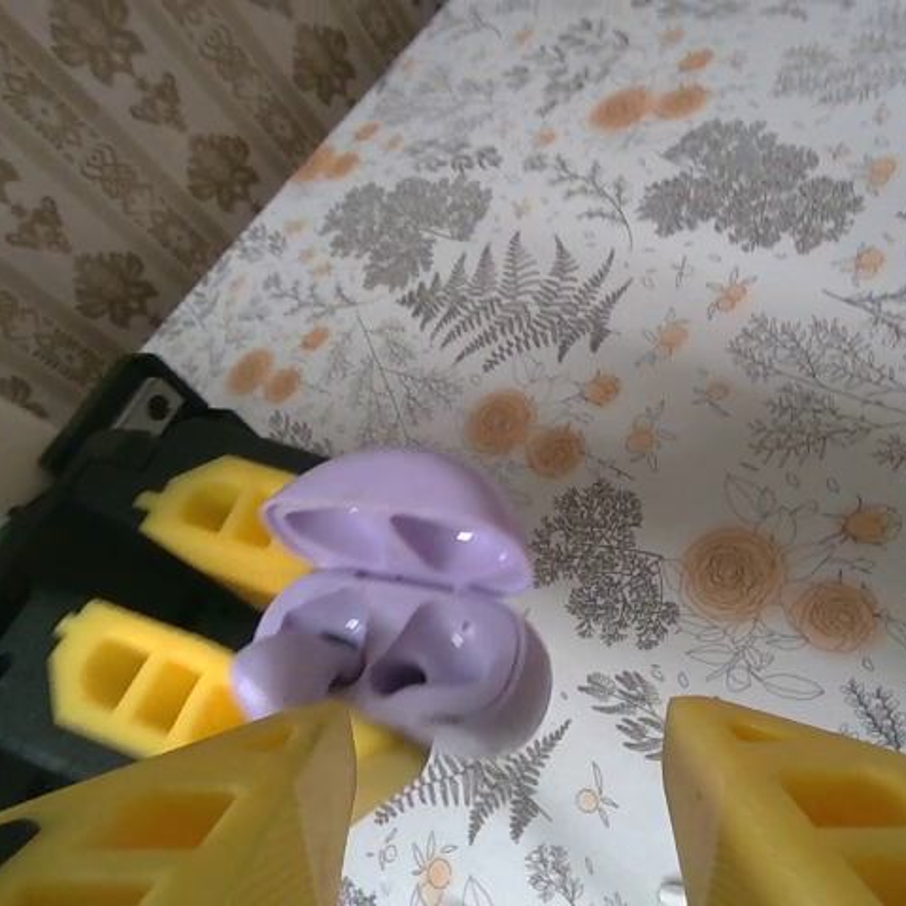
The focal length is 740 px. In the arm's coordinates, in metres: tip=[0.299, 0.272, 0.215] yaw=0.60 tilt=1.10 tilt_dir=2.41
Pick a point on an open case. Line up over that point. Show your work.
Open case: pixel (402, 604)
Spot straight below the gripper: (763, 869)
Offset right in the picture ≈ -0.018 m
Offset up in the picture ≈ 0.020 m
Picture right, in the arm's axes = (cos(yaw), sin(yaw)) = (cos(0.60), sin(0.60)) = (0.825, 0.565)
Picture up, in the arm's axes = (-sin(yaw), cos(yaw)) = (-0.565, 0.825)
Move = offset right × picture right + offset up × picture up = -0.018 × (0.825, 0.565) + 0.020 × (-0.565, 0.825) = (-0.026, 0.006) m
Target = tip + move = (0.299, 0.272) + (-0.026, 0.006) = (0.273, 0.278) m
Length of the move = √((-0.026)² + 0.006²) = 0.027 m
Lined up before moving (within 0.02 m)? 0.027 ≥ 0.02, so no
